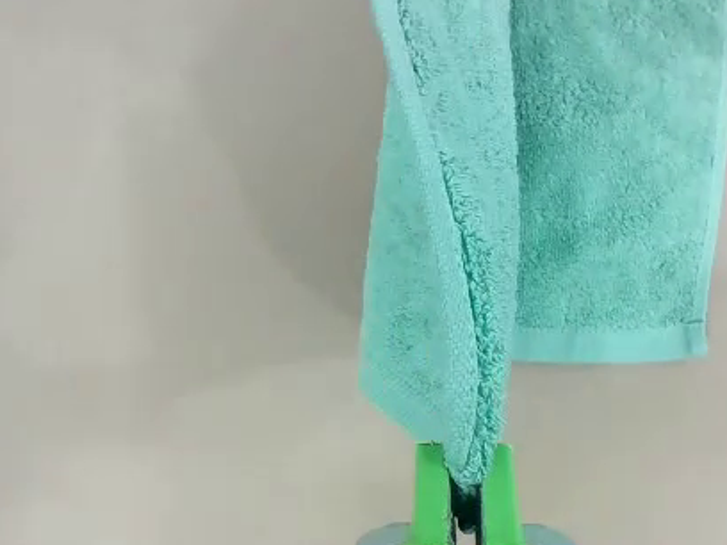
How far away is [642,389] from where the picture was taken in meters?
0.309

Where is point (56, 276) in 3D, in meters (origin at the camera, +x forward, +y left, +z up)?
(0.310, 0.159, 0.000)

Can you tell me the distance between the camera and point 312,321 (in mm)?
309

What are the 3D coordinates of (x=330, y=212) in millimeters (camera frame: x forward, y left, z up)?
(298, 15, 28)

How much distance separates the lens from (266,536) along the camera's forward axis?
334 mm

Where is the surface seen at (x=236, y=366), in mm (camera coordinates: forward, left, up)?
(315, 64, -45)

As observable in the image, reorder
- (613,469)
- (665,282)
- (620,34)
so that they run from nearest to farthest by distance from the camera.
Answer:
(620,34) < (665,282) < (613,469)

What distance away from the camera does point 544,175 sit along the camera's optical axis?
0.283 meters

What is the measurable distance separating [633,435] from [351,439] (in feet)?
0.488

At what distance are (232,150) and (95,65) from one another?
0.084 m

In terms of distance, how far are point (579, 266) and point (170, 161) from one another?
0.200 meters

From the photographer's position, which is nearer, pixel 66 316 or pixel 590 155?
pixel 590 155

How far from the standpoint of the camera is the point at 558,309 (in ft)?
0.975

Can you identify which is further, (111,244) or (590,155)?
(111,244)

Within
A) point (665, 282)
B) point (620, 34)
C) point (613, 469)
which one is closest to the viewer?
point (620, 34)

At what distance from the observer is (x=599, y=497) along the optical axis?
322mm

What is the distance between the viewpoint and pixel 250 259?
304 mm

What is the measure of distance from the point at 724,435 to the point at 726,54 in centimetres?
20.6

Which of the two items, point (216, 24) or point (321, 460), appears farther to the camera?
point (321, 460)

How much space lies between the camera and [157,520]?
0.335 m

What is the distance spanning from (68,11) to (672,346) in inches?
13.69

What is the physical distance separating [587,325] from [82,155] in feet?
0.855

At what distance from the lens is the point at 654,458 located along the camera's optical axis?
31.6 cm
